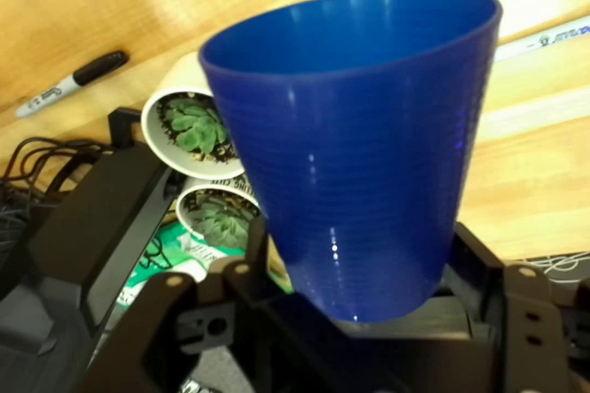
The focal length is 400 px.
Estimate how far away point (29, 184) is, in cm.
42.4
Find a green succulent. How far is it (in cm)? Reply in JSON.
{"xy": [195, 120], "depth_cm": 27.4}
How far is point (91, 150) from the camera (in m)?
0.372
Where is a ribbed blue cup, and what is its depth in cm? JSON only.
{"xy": [346, 78], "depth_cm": 7.6}
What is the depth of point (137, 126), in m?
0.353
